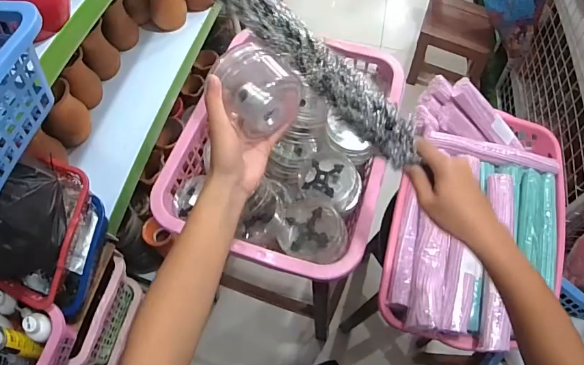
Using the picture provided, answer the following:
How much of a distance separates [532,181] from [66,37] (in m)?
0.844

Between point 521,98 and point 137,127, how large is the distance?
1.359 m

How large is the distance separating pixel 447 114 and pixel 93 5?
653 millimetres

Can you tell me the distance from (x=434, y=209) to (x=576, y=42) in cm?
100.3

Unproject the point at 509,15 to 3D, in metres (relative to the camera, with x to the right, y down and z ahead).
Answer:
(0.763, -0.531, 1.219)

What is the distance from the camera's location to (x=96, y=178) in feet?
2.919

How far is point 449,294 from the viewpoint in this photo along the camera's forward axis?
586mm

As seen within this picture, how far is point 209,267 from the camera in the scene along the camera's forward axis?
0.402m

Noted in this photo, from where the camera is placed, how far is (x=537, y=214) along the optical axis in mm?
647

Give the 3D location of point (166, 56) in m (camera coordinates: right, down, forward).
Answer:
(-0.350, -0.344, 1.092)

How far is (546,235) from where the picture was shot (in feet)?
2.117

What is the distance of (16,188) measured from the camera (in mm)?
577

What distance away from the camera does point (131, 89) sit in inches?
40.46

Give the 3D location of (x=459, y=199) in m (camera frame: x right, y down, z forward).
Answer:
(0.167, 0.023, 0.397)

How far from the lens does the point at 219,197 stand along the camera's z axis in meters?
0.413

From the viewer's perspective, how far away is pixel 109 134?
95.4cm
